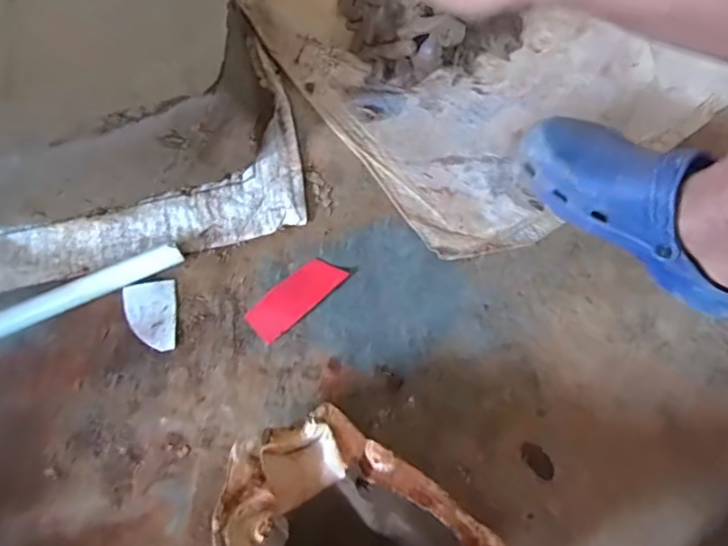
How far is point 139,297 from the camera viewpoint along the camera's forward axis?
549mm

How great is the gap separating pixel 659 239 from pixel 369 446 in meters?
0.328

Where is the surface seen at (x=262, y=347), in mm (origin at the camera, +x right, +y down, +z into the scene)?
(-102, 75, 526)

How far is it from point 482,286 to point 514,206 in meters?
0.104

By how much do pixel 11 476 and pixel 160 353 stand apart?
16.4cm

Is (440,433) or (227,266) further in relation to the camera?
(227,266)

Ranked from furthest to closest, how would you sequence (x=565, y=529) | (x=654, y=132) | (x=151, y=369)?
(x=654, y=132) > (x=151, y=369) > (x=565, y=529)

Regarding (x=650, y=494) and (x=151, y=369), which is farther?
(x=151, y=369)

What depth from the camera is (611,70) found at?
65.0 cm

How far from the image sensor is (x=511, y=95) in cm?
65.2

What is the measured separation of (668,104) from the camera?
0.627m

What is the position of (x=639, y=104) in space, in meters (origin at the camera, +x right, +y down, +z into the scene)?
(0.329, -0.201, 0.633)

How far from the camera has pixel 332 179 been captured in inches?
24.13

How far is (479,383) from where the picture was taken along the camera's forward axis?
502 millimetres

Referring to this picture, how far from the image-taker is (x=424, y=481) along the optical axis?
15.88 inches

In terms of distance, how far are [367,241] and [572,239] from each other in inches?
8.57

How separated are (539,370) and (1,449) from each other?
511 mm

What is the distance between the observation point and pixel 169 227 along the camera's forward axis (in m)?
0.587

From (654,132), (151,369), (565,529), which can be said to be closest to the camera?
(565,529)

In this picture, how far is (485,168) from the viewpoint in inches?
23.45

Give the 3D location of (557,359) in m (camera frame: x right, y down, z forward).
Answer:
(0.187, 0.084, 0.511)

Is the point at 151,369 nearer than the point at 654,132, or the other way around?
the point at 151,369

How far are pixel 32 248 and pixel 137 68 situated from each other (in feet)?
0.830
